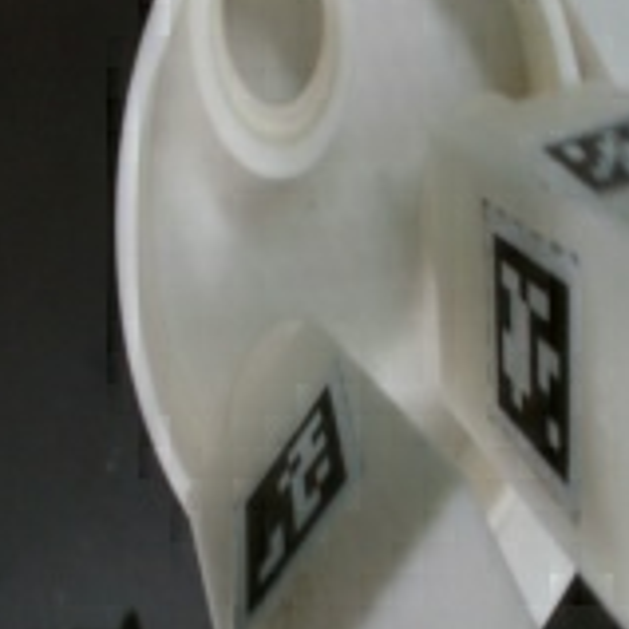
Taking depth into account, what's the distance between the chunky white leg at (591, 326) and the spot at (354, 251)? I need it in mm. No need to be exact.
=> 73
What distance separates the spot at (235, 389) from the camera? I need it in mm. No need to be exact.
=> 151
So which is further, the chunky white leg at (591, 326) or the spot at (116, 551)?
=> spot at (116, 551)
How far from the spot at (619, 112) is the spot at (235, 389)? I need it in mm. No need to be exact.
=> 90
